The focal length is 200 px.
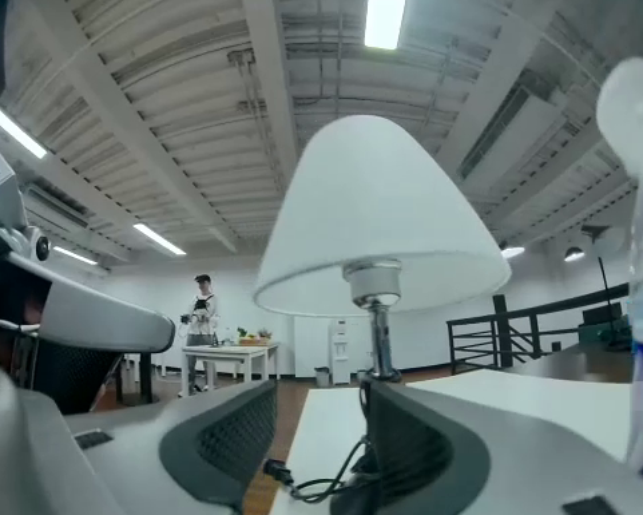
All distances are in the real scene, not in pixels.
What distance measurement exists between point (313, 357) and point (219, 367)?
5.990 feet

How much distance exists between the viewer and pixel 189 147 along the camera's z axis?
6.424ft

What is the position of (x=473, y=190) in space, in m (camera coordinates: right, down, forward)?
(2.376, -1.116, 2.674)

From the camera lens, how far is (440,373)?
2.733m

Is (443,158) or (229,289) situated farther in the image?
(229,289)

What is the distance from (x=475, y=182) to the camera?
213.6cm

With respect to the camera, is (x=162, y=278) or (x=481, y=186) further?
(x=162, y=278)

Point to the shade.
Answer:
(376, 216)

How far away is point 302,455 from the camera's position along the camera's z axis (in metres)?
0.211

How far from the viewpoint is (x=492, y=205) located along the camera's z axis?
296.1 cm

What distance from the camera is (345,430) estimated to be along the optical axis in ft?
0.936

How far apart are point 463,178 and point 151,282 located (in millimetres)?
5971

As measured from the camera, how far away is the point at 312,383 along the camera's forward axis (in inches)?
117.81

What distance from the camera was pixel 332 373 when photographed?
2953 mm

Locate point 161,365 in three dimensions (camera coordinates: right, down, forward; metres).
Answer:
(-3.167, 2.013, 2.974)

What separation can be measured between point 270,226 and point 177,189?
5.924 ft

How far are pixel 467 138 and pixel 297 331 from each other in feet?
11.730

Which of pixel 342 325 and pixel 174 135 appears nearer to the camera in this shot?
pixel 174 135
